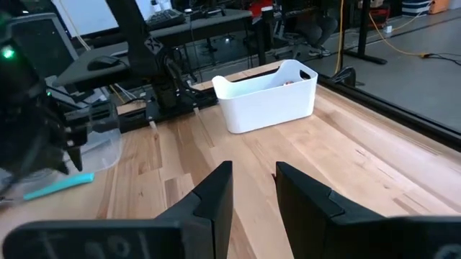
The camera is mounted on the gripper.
is the gripper right of the teal handle at <83, 178> Answer: yes
How far in front of the tool tip does the teal handle at <83, 178> sit along the tool axis, ignoring sideways offset? I need it in inches. Answer in a sentence. Answer: Only counting the approach direction, the teal handle at <83, 178> is forward of the fingertip plane by 9.9 in.
camera image wise should i go up or down to be aiming at the teal handle at <83, 178>
Answer in a sentence. Answer: In this camera frame, the fingers aim at the teal handle at <83, 178> once they move down.
